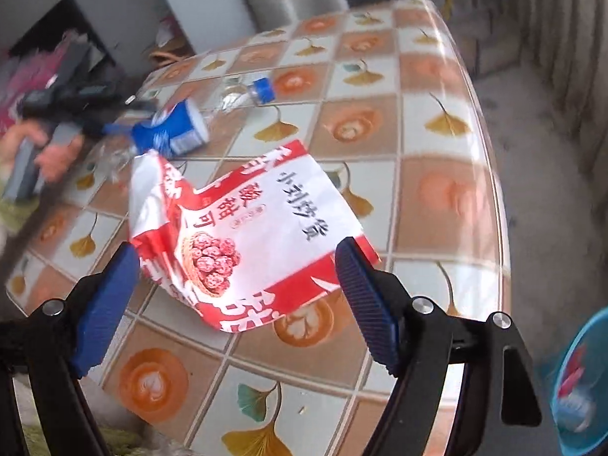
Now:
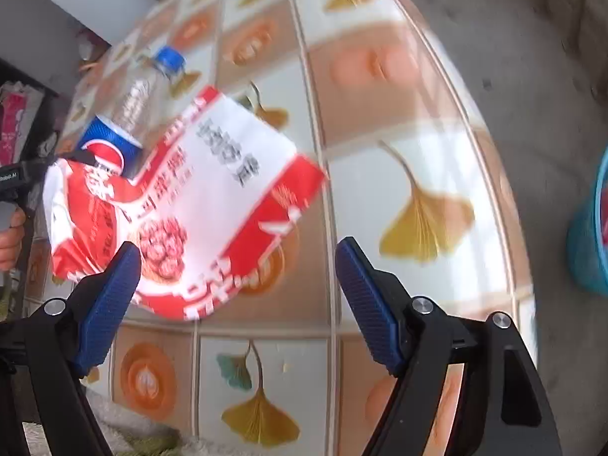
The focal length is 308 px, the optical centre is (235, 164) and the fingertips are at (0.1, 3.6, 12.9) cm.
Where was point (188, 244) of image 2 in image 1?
[239, 268]
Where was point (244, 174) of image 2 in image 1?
[312, 231]
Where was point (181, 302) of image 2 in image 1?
[218, 314]
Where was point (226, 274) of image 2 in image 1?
[266, 305]
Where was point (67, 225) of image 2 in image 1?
[156, 218]
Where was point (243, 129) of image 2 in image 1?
[322, 194]
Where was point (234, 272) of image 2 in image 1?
[275, 306]
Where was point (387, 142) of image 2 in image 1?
[444, 266]
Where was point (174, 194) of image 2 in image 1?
[240, 221]
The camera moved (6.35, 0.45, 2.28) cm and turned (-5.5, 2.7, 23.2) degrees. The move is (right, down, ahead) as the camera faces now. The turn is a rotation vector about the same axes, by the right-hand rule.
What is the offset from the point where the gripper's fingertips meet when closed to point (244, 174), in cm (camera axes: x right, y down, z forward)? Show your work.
Match in image 1: (312, 231)
Lens distortion: too large to triangulate
Depth ≈ 20.8 cm
Right of the camera = (x - centre x) * depth / focal length = (244 - 235) * 20.8 / 308 = 0.6 cm
Down from the camera = (y - centre y) * depth / focal length = (174 - 164) * 20.8 / 308 = 0.7 cm
Offset = (right, down, depth) - fingertips = (0.6, 0.7, 20.8) - (0.1, 3.6, 12.9) = (0.5, -2.9, 7.9) cm
If I closed now, would that point be between the fingertips? no
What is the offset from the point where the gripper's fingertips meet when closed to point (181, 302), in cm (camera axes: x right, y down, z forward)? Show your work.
Match in image 1: (218, 314)
Lens distortion: too large to triangulate
Depth ≈ 19.7 cm
Right of the camera ≈ -3.8 cm
Down from the camera ≈ 9.6 cm
Offset = (right, down, depth) - fingertips = (-3.8, 9.6, 19.7) - (0.1, 3.6, 12.9) = (-3.9, 6.0, 6.8) cm
If I closed now, would that point be between the fingertips? no
